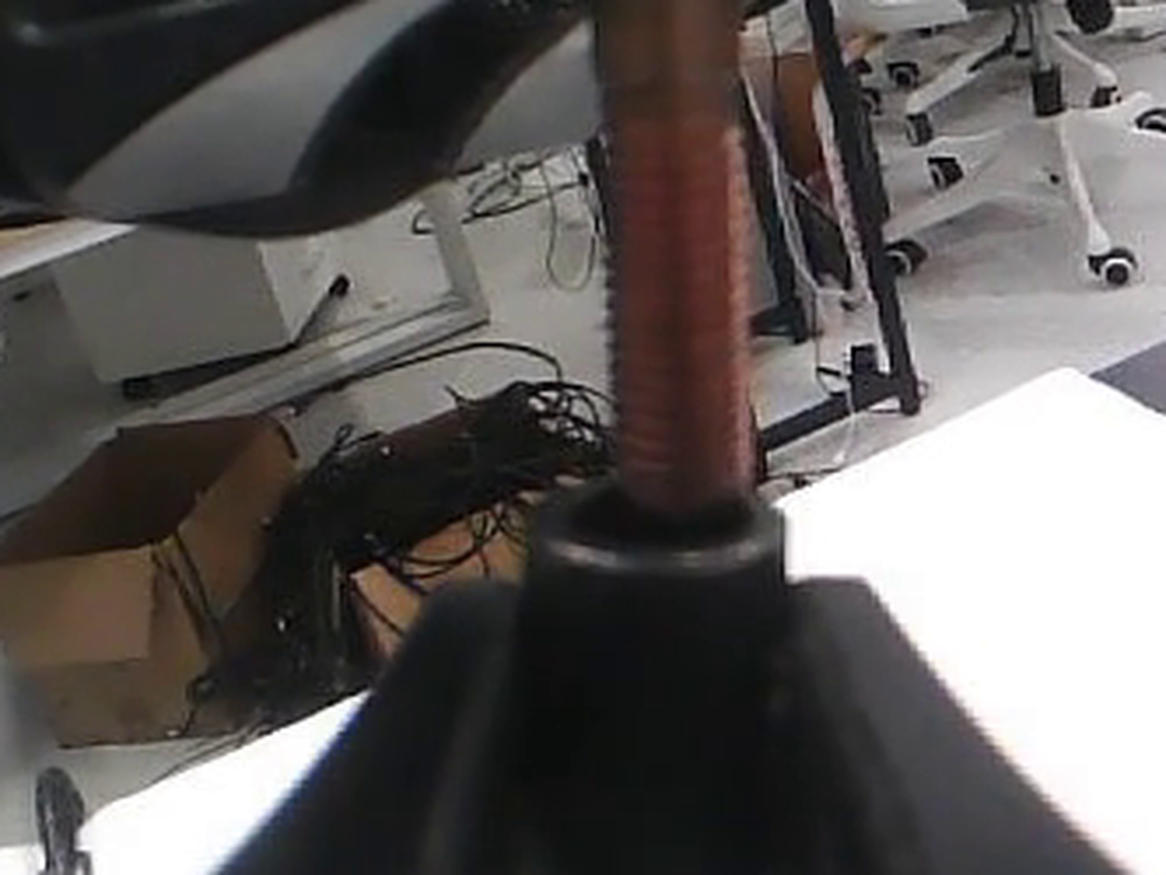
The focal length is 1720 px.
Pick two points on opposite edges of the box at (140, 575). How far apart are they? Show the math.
Actual span ≈ 41.3 cm
Edge pixels: (127, 427), (156, 740)
Span in pixels = √((156 − 127)² + (740 − 427)²) = 314 px
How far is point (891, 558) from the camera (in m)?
0.749
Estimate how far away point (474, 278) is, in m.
2.973
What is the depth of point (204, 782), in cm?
73.1
